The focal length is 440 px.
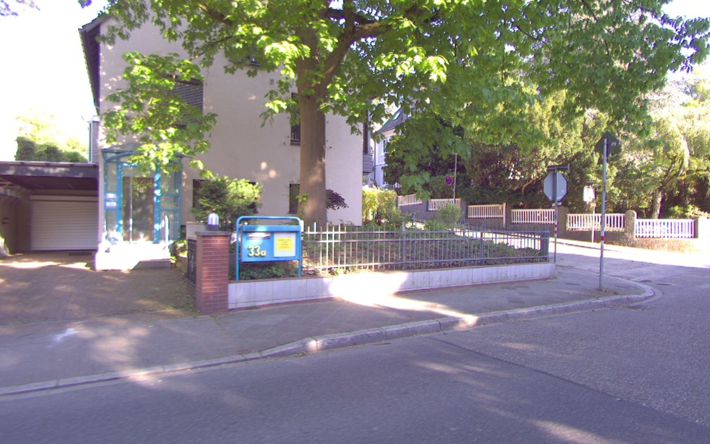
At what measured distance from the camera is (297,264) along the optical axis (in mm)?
7716

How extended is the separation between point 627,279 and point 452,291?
20.4 ft

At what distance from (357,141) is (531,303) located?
11.0 m

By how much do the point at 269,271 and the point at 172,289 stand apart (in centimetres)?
219

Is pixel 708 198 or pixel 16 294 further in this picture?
pixel 708 198

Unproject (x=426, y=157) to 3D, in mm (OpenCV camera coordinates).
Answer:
(5131, -4480, 31651)

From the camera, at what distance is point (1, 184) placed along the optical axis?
16080mm

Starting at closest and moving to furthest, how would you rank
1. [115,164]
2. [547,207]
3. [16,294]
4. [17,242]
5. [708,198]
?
[16,294] < [115,164] < [17,242] < [547,207] < [708,198]

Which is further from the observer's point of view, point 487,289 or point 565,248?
point 565,248

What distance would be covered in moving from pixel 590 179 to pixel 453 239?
14.5m

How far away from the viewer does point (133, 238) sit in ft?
40.5

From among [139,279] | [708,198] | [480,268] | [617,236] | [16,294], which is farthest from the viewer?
[708,198]

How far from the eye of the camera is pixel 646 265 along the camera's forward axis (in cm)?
1414

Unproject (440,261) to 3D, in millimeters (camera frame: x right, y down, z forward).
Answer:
(1845, 821, 9598)

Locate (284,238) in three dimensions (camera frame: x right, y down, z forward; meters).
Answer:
(-1.20, 0.28, 7.39)

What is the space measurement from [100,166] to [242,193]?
6.54 m

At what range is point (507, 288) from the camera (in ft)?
29.4

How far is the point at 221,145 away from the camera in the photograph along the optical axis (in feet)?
48.4

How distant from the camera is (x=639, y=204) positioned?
91.7 feet

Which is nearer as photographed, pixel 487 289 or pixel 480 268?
pixel 487 289

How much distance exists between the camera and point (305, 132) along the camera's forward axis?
9.93m

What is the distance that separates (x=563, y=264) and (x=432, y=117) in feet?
22.3

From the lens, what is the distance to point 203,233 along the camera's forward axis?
6.60 meters
